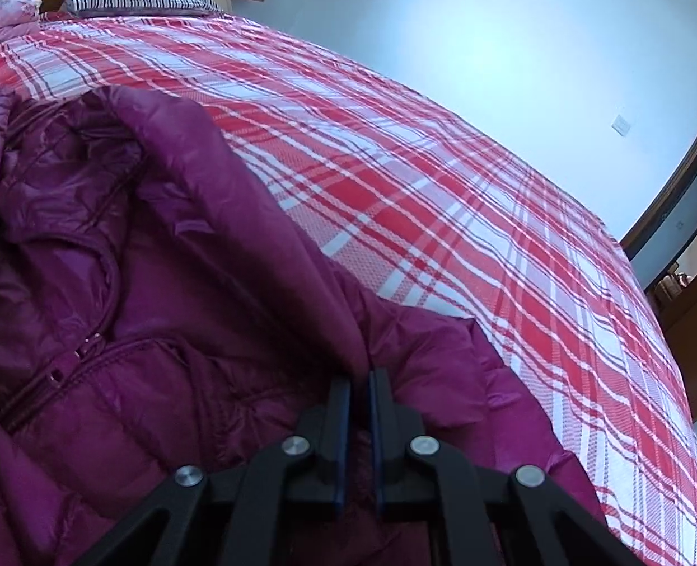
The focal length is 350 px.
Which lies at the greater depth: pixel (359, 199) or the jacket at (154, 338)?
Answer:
Checking pixel (359, 199) against the jacket at (154, 338), the farther from the camera turns out to be pixel (359, 199).
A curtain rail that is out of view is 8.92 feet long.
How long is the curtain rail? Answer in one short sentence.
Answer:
The curtain rail is 8.92 feet long.
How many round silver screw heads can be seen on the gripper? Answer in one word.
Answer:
Four
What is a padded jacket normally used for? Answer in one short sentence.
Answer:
It is worn to keep a person warm.
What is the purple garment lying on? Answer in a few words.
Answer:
The red and white plaid cover
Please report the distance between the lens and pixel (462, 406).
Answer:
Pixel (462, 406) is at a depth of 11.1 cm.
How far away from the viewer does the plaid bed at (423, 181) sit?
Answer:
The image puts the plaid bed at (423, 181) at a depth of 31.6 cm.
